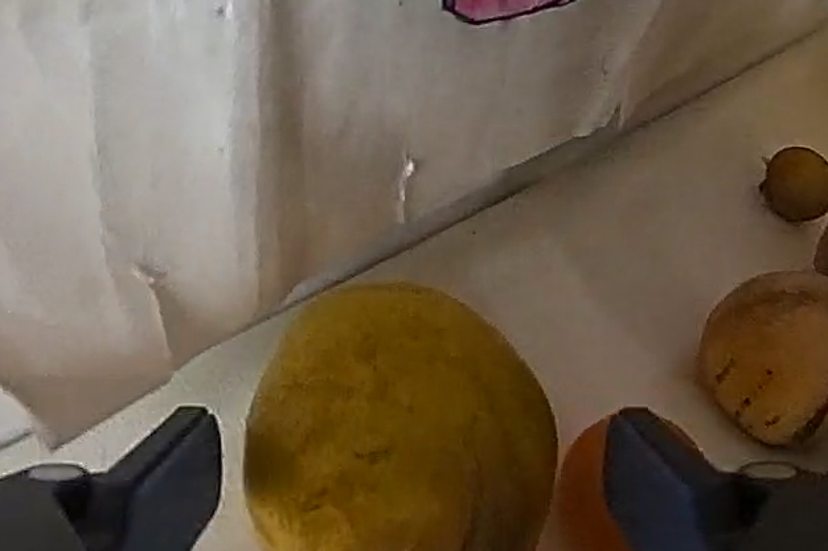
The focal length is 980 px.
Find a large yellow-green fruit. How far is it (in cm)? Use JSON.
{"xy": [400, 457], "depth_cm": 13.9}
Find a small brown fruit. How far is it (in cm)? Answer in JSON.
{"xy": [799, 183], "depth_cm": 33.3}
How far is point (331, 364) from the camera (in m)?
0.151
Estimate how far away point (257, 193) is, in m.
0.144
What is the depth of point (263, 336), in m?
0.207
